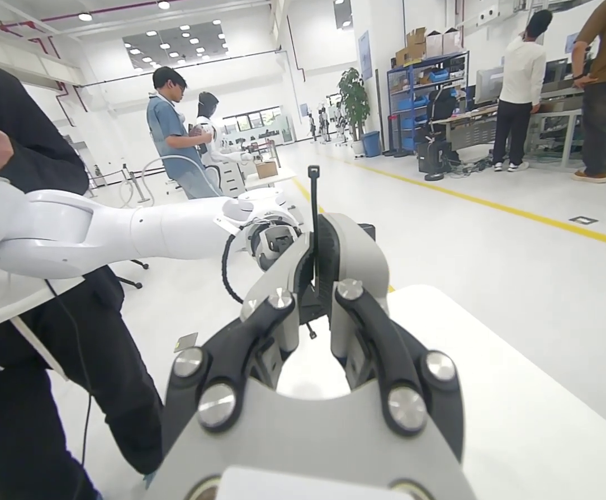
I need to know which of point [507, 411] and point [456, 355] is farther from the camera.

point [456, 355]

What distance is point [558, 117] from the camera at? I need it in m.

2.73 m

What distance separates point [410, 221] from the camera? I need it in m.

2.38 m

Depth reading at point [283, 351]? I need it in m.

0.09 m

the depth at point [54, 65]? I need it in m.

5.04 m

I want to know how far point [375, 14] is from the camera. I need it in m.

3.73 m

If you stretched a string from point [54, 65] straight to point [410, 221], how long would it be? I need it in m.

7.56 m

